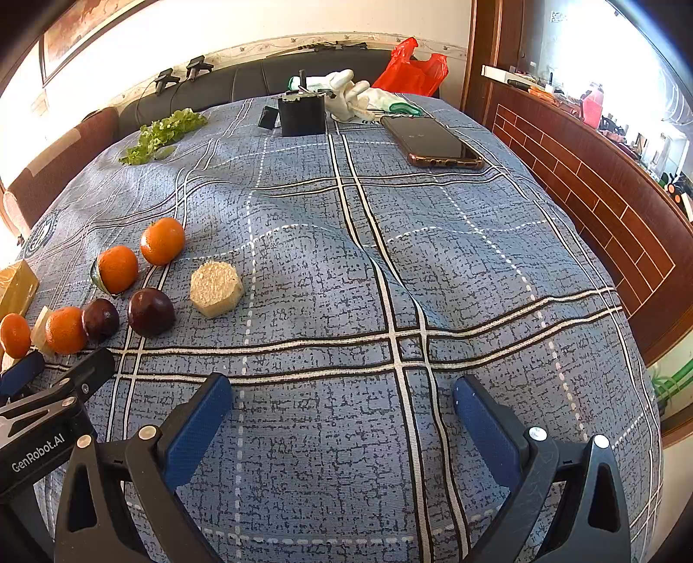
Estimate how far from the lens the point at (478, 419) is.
8 cm.
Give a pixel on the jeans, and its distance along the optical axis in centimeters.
I can't see the jeans here.
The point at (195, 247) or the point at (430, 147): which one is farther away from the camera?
The point at (430, 147).
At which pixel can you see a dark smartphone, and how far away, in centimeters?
(433, 143), 23 cm
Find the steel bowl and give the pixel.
I can't answer that: there isn't a steel bowl in the photo.
